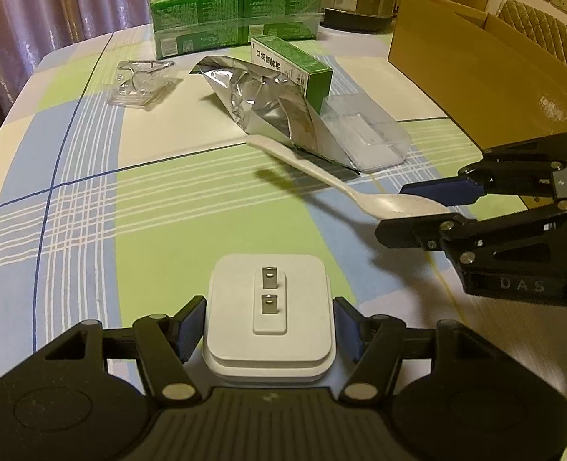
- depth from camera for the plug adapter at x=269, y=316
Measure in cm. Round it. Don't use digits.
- thirteen centimetres
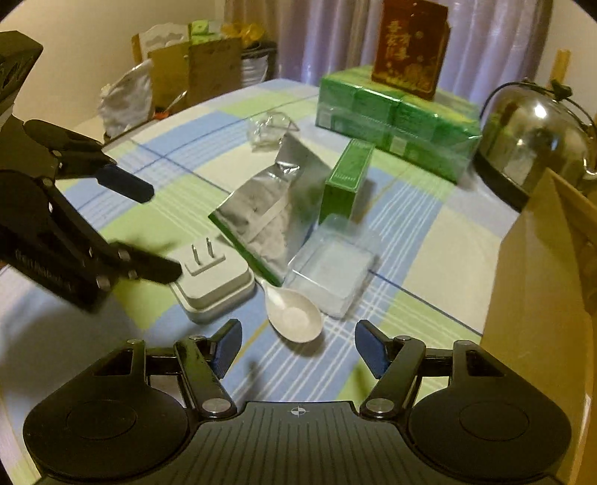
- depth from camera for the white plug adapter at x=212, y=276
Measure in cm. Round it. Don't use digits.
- twenty centimetres
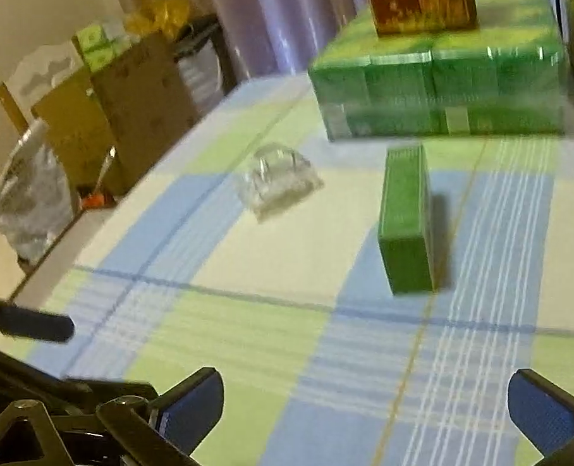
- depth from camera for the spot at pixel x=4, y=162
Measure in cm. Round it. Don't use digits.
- one hundred fifty-four centimetres
